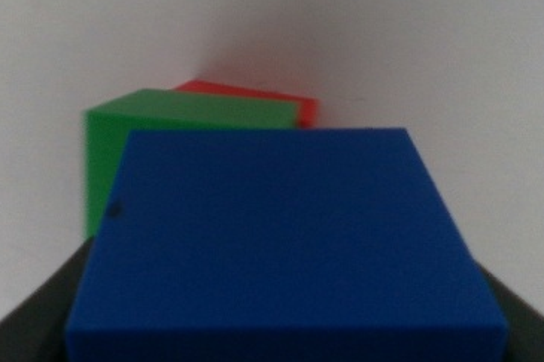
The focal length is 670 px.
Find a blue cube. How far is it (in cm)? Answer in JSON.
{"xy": [283, 268], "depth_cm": 8.9}
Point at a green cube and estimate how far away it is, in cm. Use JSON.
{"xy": [151, 109], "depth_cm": 16.9}
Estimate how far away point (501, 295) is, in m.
0.098
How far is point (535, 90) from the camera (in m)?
0.239
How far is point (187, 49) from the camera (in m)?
0.259
